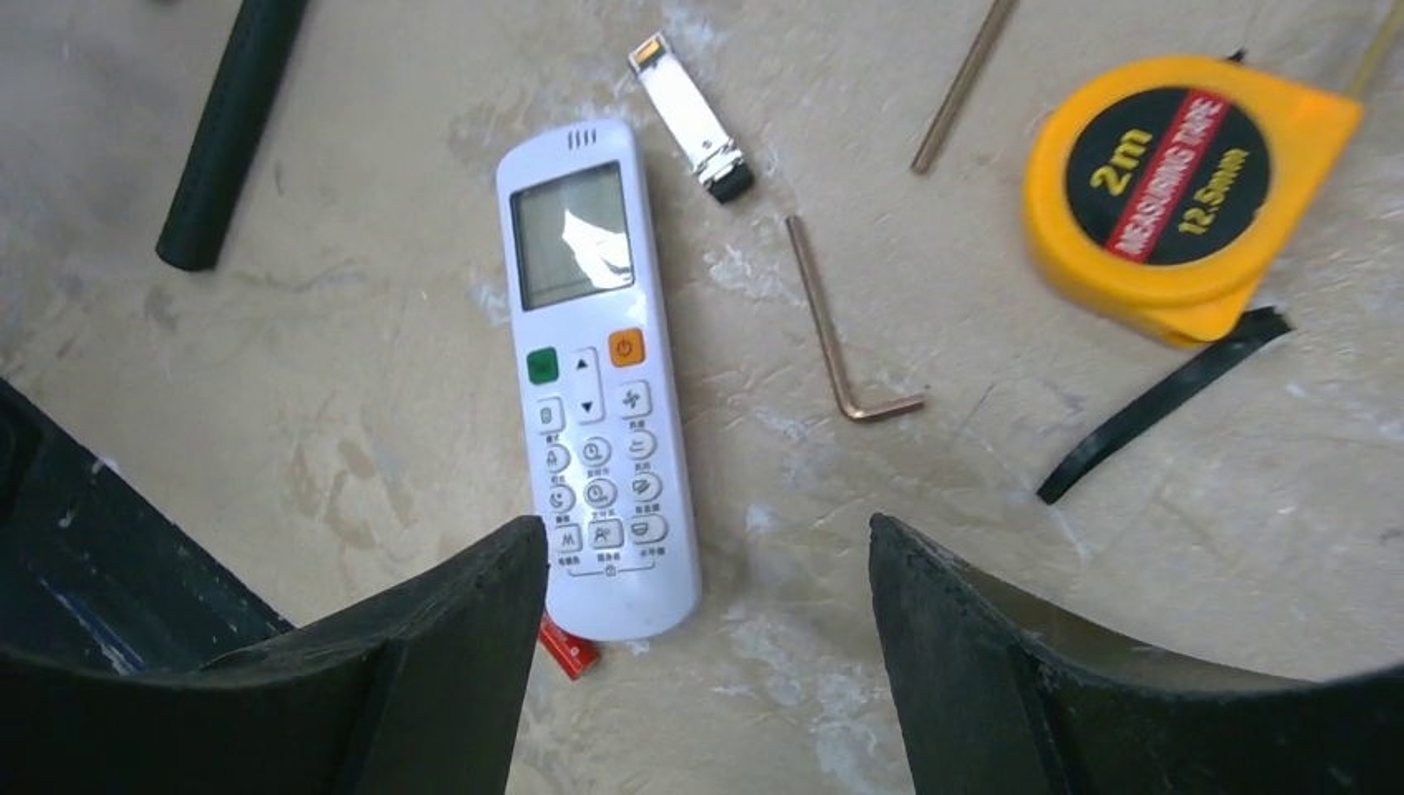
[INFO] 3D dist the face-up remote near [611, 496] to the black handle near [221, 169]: 203 mm
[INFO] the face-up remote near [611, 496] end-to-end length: 144 mm
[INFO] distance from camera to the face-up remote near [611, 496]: 196 mm
